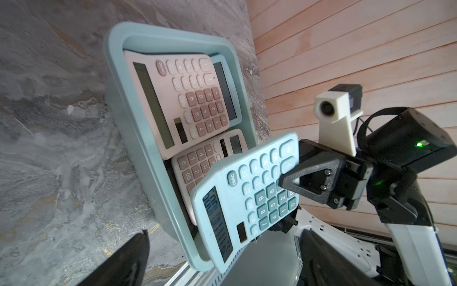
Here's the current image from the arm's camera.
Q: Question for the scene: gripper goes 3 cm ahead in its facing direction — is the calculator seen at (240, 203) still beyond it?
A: Yep
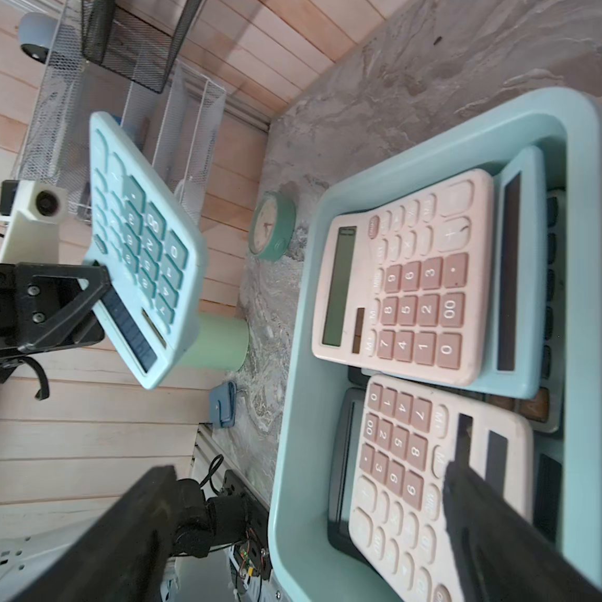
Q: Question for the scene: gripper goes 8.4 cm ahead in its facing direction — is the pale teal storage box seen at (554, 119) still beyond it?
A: Yep
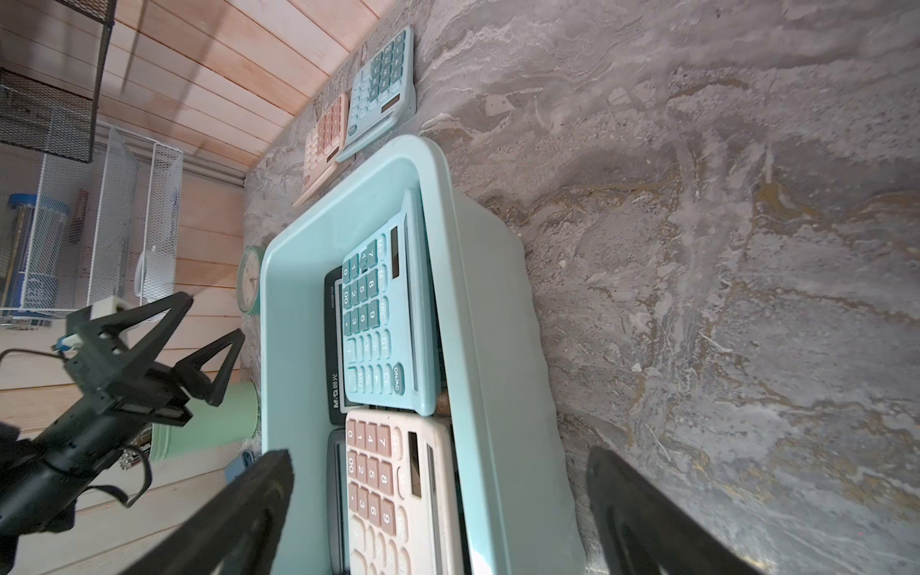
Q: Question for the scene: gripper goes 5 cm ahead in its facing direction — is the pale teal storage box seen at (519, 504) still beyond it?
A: Nope
